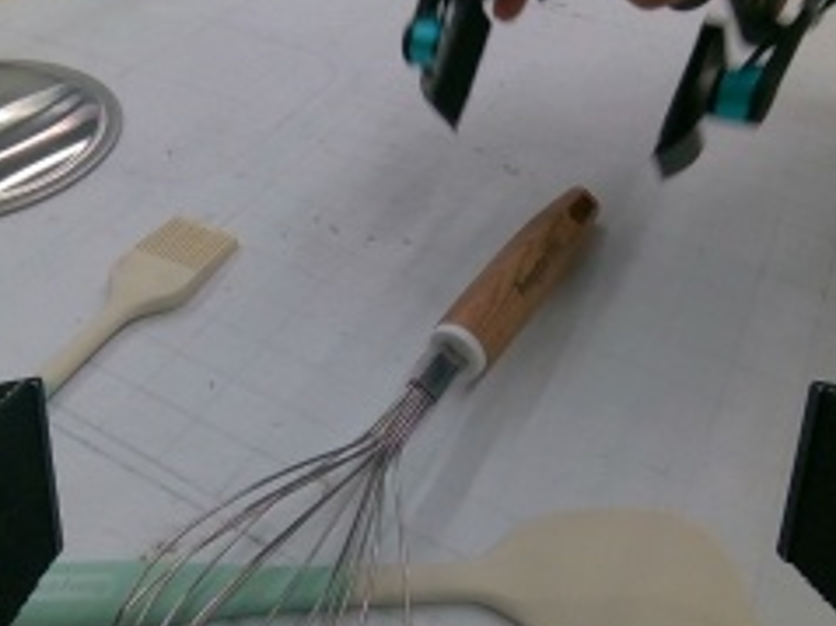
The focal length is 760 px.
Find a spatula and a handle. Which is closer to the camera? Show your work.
Spatula: at (176, 257), depth ≈ 28.9 cm
Handle: at (505, 295), depth ≈ 25.1 cm
Comparison: 25.1 < 28.9
Closer to the camera: handle
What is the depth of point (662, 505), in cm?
22.4
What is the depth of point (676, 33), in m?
0.452
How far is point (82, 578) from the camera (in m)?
0.198
